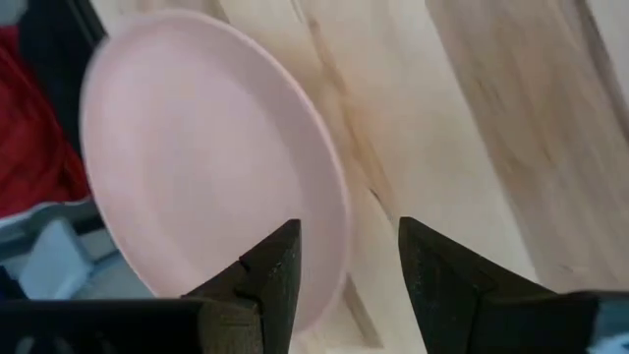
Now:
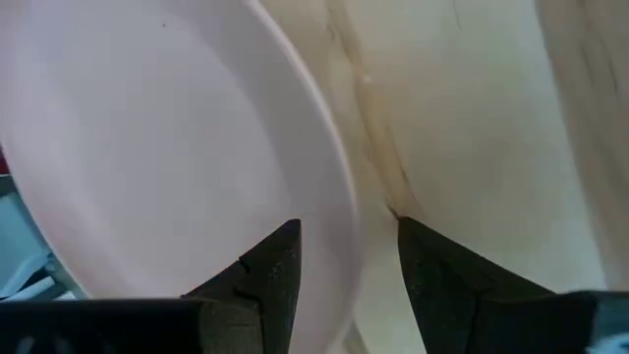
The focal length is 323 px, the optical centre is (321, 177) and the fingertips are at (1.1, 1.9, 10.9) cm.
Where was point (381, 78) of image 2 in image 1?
[359, 102]
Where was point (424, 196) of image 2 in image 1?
[395, 183]
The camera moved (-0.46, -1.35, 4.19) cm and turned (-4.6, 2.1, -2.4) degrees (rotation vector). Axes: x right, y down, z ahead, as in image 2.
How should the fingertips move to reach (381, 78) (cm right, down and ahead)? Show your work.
Same point in image 1: (359, 102)
Lens distortion: small
Corrected for the turn = (359, 102) rotated by (4.6, -2.1, 2.4) degrees = (351, 76)
Disparity in x = 351 - 381 = -30 px
Pixels from centre = 351 - 321 = 30 px
Depth = (focal length * move right - pixels from centre * move ahead) / disparity = (323 * (-0.46) - 30 * 4.19) / (-30) = (-148.58 - 125.7) / (-30) = -274.28 / (-30) = 9.1 cm
Right of the camera = (x - centre x) * depth / focal length = (381 - 321) * 9.1 / 323 = 1.7 cm
Down from the camera = (y - centre y) * depth / focal length = (78 - 177) * 9.1 / 323 = -2.8 cm
Offset = (right, down, depth) - fingertips = (1.7, -2.8, 9.1) - (1.1, 1.9, 10.9) = (0.6, -4.7, -1.8) cm
Between the fingers? no
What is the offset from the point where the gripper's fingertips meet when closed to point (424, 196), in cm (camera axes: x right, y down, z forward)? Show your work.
Same point in image 1: (395, 183)
Lens distortion: small
Corrected for the turn = (395, 183) rotated by (4.6, -2.1, 2.4) degrees = (383, 160)
Disparity in x = 383 - 424 = -41 px
Pixels from centre = 383 - 321 = 62 px
Depth = (focal length * move right - pixels from centre * move ahead) / disparity = (323 * (-0.46) - 62 * 4.19) / (-41) = (-148.58 - 259.78) / (-41) = -408.36 / (-41) = 10.0 cm
Right of the camera = (x - centre x) * depth / focal length = (424 - 321) * 10.0 / 323 = 3.2 cm
Down from the camera = (y - centre y) * depth / focal length = (196 - 177) * 10.0 / 323 = 0.6 cm
Offset = (right, down, depth) - fingertips = (3.2, 0.6, 10.0) - (1.1, 1.9, 10.9) = (2.1, -1.3, -0.9) cm
Between the fingers? maybe
